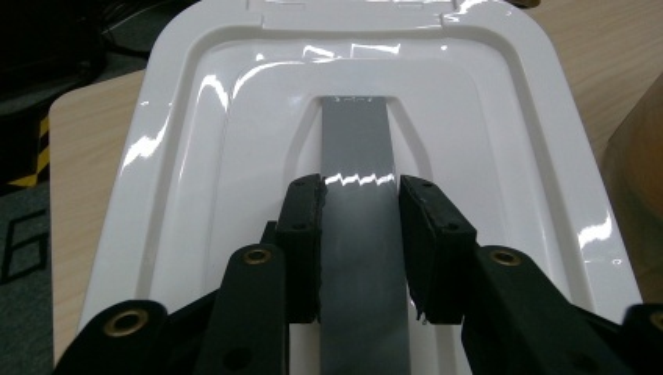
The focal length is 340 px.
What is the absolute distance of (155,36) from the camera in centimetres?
153.4

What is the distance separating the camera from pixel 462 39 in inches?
6.02

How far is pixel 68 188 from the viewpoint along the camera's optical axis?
276 mm

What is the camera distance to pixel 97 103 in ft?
1.096

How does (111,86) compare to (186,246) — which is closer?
(186,246)

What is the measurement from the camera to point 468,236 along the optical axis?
70 millimetres

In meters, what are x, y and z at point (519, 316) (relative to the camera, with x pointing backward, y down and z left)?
(-0.052, 0.020, -0.029)

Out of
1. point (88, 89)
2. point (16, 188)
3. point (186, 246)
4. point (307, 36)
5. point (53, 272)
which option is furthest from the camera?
point (16, 188)

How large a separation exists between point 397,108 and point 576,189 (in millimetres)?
62

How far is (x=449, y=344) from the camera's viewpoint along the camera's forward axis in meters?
0.087

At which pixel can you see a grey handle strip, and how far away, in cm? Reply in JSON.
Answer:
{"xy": [355, 133], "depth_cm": 10.6}

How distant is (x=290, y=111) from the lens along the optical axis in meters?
0.123

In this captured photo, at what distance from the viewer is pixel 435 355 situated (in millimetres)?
87

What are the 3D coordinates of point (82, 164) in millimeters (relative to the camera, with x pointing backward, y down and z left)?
(-290, -19, 214)

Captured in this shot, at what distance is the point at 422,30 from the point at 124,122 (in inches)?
11.45

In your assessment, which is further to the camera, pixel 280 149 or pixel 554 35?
pixel 554 35

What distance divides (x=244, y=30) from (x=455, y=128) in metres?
0.096

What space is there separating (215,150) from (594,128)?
0.338 meters
